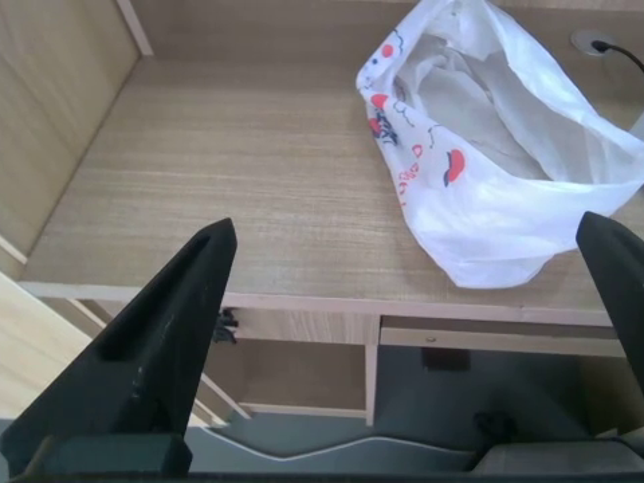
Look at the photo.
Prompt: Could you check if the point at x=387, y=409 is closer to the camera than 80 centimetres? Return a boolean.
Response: false

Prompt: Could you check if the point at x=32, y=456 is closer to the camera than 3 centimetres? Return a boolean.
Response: false

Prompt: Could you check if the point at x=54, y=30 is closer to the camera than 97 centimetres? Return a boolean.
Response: true

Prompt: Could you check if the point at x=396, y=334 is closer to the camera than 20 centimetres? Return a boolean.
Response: false

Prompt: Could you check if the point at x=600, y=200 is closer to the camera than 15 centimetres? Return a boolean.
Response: false

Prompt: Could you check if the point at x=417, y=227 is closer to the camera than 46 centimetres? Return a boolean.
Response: true

